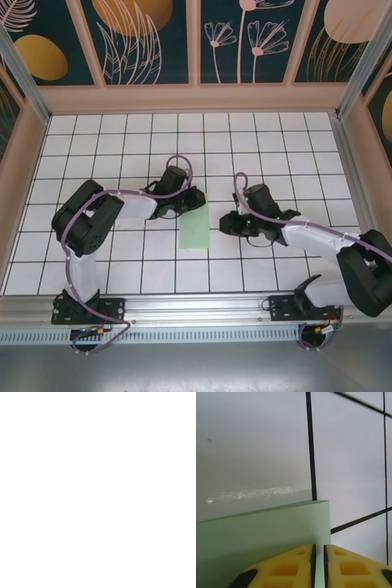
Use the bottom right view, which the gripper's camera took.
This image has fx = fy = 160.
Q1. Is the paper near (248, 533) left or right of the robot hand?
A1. left

